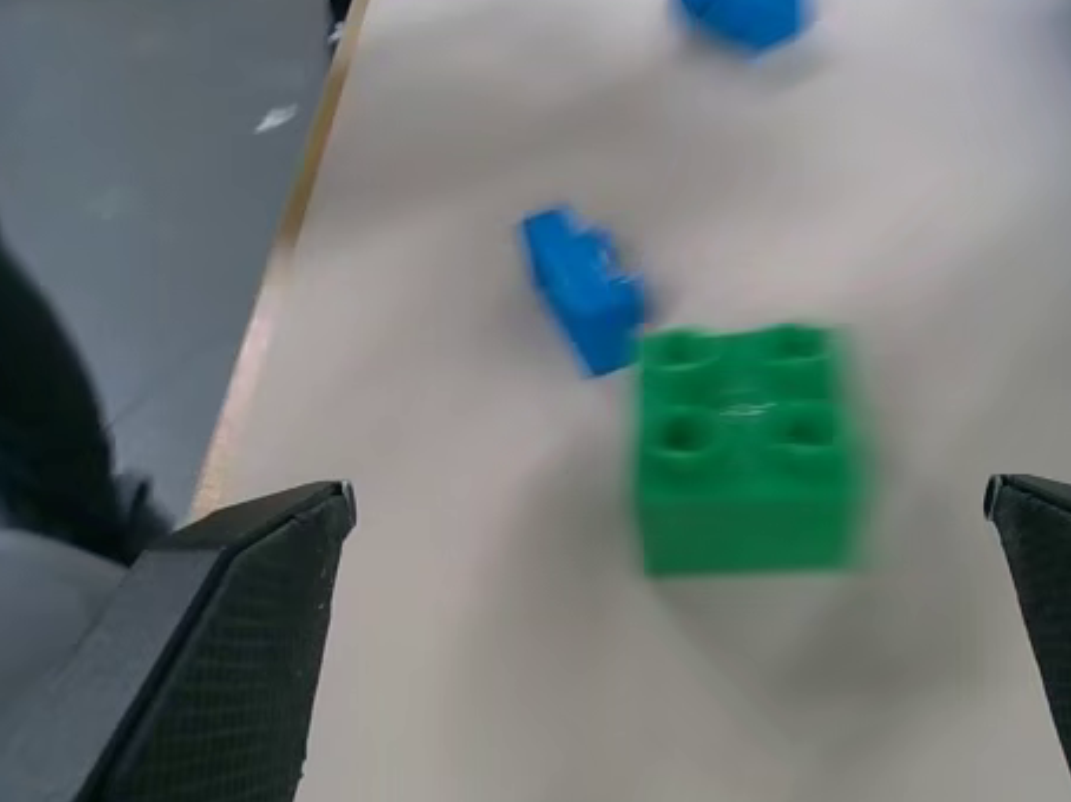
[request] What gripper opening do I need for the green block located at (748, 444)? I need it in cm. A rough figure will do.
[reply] 3 cm.
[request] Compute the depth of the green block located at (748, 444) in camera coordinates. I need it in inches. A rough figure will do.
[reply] 5 in.
